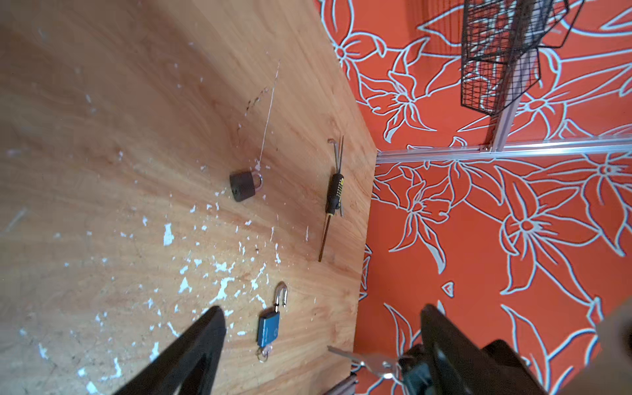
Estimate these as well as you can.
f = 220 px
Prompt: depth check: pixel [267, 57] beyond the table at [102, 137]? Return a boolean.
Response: True

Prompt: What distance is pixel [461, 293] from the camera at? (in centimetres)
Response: 65.7

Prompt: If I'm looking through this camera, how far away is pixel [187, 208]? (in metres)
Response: 0.236

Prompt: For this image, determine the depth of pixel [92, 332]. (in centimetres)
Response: 17.3

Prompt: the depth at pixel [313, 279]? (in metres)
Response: 0.462

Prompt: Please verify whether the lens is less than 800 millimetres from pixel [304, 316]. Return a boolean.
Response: True

